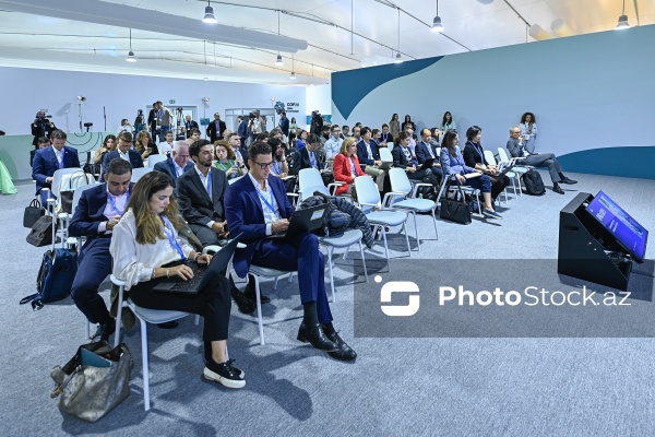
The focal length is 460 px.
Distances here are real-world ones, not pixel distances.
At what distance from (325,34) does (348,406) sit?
47.6ft

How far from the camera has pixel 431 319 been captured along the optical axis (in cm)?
336

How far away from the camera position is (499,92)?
40.3 ft

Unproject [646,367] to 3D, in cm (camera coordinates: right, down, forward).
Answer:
(188, 88, 269)

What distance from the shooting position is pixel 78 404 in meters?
2.21

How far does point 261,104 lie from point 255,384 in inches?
778

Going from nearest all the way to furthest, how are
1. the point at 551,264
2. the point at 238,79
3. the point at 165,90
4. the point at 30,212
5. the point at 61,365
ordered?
the point at 61,365 → the point at 551,264 → the point at 30,212 → the point at 165,90 → the point at 238,79

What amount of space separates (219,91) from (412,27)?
30.4ft

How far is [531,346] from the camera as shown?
296cm

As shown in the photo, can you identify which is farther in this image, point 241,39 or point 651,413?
point 241,39

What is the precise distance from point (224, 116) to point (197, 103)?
4.89 ft

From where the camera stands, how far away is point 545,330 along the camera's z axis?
3180 mm

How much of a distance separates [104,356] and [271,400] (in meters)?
0.88

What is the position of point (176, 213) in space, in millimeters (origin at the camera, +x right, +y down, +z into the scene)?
(-932, -30, 2820)

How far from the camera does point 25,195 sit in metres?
8.93

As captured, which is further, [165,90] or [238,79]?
[238,79]

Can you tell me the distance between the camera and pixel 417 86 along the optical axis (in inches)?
551

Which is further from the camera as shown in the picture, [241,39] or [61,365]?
[241,39]

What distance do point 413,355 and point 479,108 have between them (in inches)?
443

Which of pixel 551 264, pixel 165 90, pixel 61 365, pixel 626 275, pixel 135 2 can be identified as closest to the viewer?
pixel 61 365

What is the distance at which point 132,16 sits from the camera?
9938 mm

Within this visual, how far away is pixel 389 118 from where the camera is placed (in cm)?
1495

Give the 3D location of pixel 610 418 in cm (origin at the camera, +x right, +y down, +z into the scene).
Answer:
(138, 98, 223)
